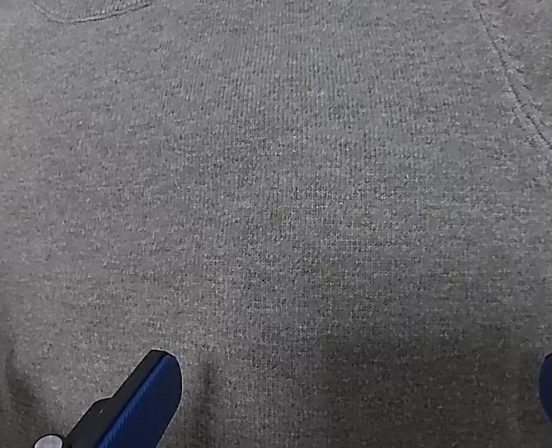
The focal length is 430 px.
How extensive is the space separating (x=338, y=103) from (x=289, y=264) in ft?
0.202

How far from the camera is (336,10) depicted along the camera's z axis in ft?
0.529

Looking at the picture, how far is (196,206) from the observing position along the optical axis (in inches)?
6.30

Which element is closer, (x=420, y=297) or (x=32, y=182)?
(x=420, y=297)

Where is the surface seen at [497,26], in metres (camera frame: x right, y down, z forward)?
(0.087, -0.082, 0.144)

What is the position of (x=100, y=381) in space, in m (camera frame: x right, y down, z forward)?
(-0.075, 0.063, 0.157)

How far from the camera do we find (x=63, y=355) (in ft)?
0.539

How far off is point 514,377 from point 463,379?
0.058 feet

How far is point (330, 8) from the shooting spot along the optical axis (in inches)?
6.39

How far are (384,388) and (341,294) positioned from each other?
35mm

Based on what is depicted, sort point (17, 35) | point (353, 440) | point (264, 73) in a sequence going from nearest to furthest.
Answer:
point (353, 440), point (264, 73), point (17, 35)

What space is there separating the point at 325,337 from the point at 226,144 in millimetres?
80

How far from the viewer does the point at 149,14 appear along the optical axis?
18.5 cm

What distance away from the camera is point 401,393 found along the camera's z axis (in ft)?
0.423

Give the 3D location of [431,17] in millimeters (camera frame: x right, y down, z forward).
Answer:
(60, -85, 151)

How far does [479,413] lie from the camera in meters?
0.120

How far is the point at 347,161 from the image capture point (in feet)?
0.487

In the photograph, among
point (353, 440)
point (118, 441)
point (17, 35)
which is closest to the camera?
point (118, 441)

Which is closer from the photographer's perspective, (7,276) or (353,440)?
(353,440)

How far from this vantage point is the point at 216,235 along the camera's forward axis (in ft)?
0.510

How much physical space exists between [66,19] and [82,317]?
6.36 inches

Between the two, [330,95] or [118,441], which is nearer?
[118,441]

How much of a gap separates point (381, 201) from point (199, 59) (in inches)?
3.89
